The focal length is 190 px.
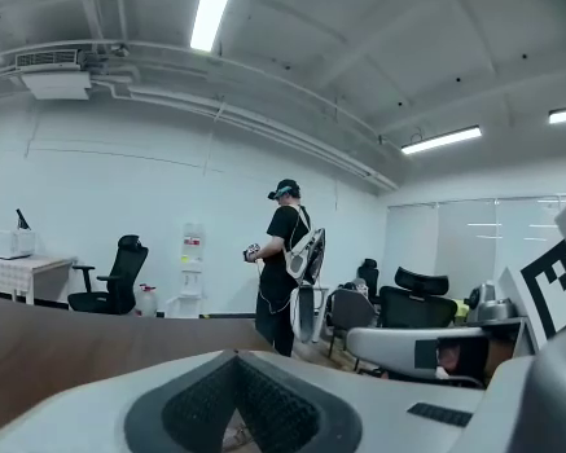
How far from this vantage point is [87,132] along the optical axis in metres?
1.685

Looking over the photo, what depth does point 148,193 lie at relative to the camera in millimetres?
2084

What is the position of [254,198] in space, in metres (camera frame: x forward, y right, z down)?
(2.877, -0.407, -0.414)

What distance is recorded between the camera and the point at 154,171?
215.4 cm

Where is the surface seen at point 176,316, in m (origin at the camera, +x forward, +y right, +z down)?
(1.967, -1.253, 1.088)

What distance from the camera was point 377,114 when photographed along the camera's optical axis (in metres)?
3.439

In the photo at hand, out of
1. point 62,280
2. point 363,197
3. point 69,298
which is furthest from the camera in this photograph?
point 363,197

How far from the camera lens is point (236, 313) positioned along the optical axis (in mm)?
2561

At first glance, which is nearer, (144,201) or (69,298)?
(69,298)

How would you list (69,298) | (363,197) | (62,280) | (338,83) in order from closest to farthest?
(69,298) < (62,280) < (338,83) < (363,197)

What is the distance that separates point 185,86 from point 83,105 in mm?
1488

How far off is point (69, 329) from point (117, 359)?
257 mm

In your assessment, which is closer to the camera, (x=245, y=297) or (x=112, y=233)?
(x=112, y=233)

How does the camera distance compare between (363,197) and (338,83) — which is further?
(363,197)

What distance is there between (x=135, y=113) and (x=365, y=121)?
392.2cm

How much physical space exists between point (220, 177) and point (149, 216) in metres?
1.104

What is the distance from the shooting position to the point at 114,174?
186.8 cm

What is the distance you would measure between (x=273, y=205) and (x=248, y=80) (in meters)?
1.847

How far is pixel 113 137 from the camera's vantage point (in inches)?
74.13

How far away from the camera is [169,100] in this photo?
191.6 cm

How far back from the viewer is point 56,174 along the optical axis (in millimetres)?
1428

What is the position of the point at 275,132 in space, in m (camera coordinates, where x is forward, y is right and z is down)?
(2.648, -0.068, -1.291)

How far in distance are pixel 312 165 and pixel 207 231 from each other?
2.210 metres
